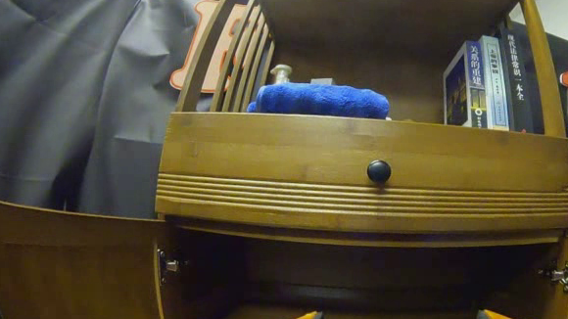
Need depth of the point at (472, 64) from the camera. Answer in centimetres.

47 centimetres

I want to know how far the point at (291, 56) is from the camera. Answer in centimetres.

79 centimetres

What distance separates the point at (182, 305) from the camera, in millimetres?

402 millimetres

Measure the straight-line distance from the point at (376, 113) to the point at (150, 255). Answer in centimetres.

36 centimetres

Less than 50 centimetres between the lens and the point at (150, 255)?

yes

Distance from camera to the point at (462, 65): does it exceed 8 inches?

yes

